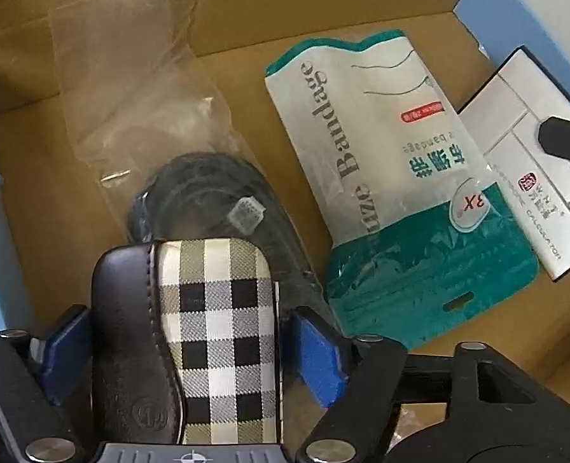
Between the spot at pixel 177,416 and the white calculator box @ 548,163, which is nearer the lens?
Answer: spot at pixel 177,416
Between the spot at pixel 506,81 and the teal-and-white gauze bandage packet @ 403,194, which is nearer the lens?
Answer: teal-and-white gauze bandage packet @ 403,194
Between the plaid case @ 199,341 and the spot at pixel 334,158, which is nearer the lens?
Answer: plaid case @ 199,341
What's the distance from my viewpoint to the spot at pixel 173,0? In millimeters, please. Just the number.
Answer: 182
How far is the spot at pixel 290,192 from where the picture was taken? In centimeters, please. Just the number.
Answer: 20.9
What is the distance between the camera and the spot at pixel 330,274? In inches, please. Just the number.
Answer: 7.7
